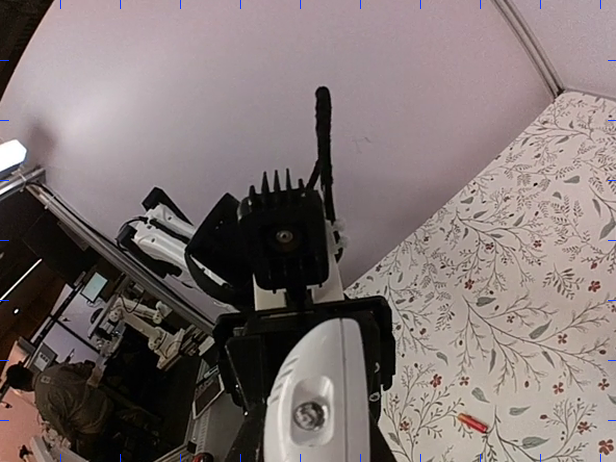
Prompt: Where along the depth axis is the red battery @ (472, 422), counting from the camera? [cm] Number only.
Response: 35.4

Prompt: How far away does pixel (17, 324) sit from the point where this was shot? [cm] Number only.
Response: 374.6

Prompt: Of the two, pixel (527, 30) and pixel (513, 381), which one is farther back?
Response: pixel (527, 30)

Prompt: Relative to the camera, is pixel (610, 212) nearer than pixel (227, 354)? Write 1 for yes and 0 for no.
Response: 0

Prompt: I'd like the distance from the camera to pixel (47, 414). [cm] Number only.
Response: 196.3

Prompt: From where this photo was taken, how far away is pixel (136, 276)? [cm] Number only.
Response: 79.3

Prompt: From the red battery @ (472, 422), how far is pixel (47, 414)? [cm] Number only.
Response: 297.1

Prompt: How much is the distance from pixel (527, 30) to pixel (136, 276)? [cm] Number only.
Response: 106.7

